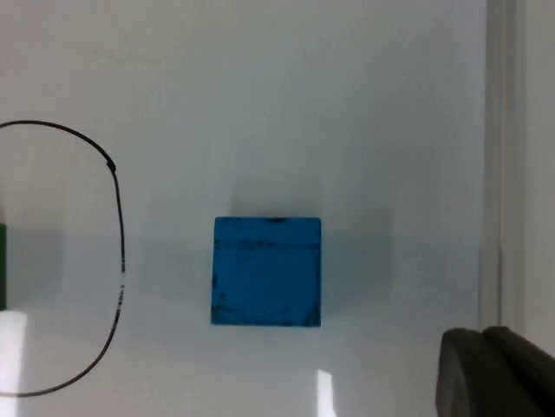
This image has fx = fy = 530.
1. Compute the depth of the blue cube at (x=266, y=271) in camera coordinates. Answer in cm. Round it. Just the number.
24
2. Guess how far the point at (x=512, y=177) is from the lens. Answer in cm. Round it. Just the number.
29
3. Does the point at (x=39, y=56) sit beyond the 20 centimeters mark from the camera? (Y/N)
Y
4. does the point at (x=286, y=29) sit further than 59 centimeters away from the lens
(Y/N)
N
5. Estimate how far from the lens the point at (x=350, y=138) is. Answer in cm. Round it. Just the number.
30
